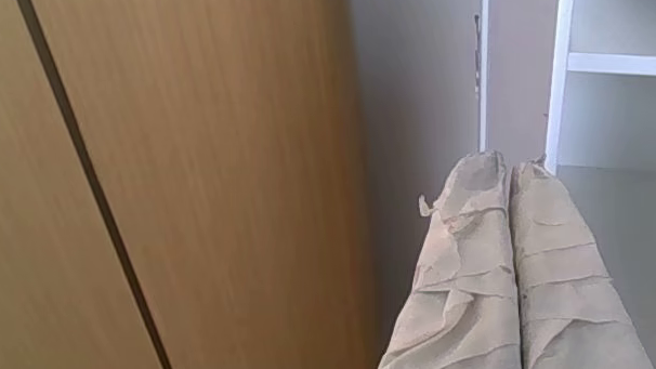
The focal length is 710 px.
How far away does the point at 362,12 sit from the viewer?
47.5cm

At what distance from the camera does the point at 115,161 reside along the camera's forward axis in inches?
17.13

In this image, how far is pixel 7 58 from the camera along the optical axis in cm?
40.7

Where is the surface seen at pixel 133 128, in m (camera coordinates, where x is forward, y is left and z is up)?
(0.418, 0.107, 0.031)

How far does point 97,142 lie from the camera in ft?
1.407

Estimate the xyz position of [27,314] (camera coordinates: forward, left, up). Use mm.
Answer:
(540, 214, -95)

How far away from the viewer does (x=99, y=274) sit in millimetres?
498

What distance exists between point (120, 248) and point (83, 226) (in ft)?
0.085

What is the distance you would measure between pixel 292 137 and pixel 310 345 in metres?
0.173

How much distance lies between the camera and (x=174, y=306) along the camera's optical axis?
50.3cm

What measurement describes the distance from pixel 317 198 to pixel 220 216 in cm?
6.5

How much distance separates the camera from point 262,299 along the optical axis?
481mm

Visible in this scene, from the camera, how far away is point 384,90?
0.508m

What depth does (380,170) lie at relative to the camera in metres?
0.556

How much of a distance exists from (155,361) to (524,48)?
14.00 inches

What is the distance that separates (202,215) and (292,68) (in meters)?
0.123

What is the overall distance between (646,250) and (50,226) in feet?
2.689

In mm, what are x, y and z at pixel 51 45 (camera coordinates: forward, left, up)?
(396, 143, 72)
